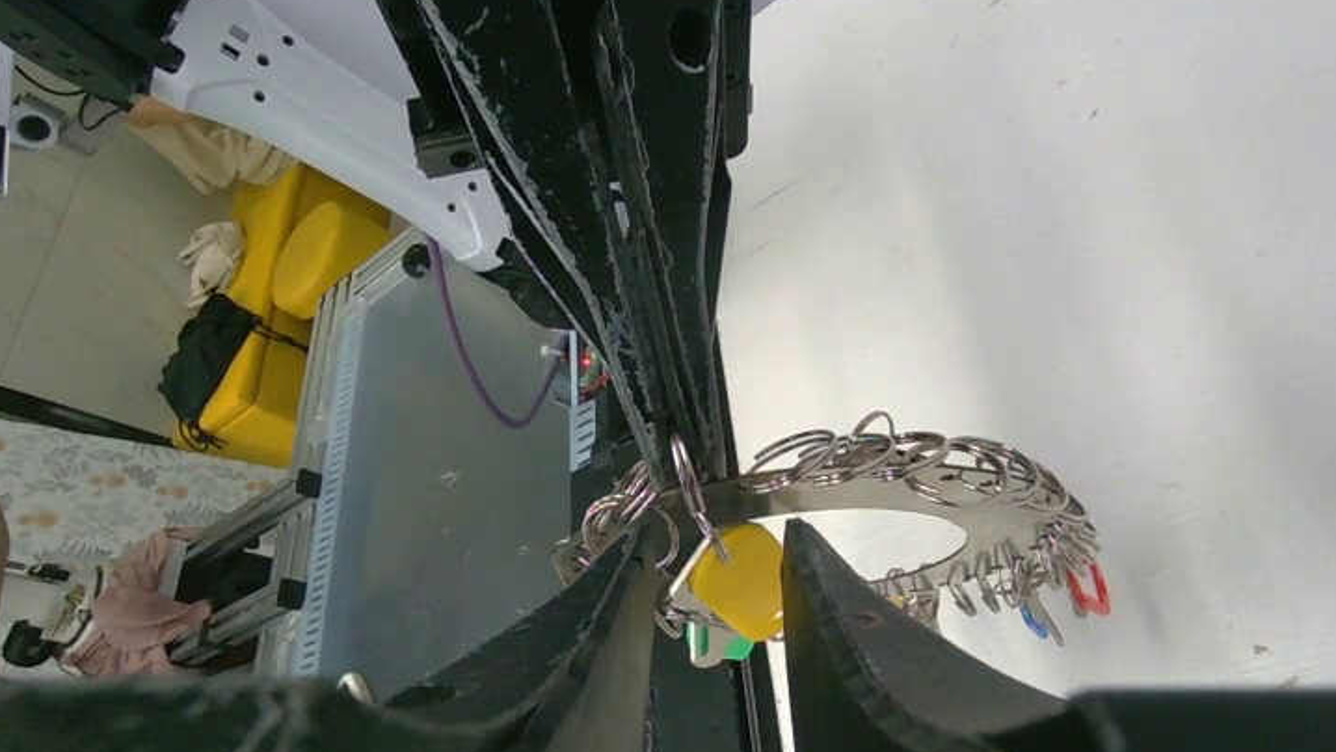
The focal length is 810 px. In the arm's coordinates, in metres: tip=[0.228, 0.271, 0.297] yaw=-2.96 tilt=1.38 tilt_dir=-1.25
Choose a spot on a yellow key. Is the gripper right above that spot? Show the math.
Yellow key: pixel (737, 592)
Spot straight below the gripper: (1094, 707)
Error right in the image: about -0.017 m
Error up in the image: about -0.001 m
Image right, in the arm's axes = (cos(yaw), sin(yaw)) = (cos(-2.96), sin(-2.96)) = (-0.984, -0.181)
Image up, in the arm's axes = (-sin(yaw), cos(yaw)) = (0.181, -0.984)
Move = error right * image right + error up * image up = -0.017 * (-0.984, -0.181) + (-0.001) * (0.181, -0.984) = (0.017, 0.004) m
Goal = tip + move = (0.228, 0.271) + (0.017, 0.004) = (0.245, 0.275) m
Distance to move = sqrt(0.017^2 + 0.004^2) = 0.017 m
Lined up (within 0.02 m)? 0.017 < 0.02, so yes
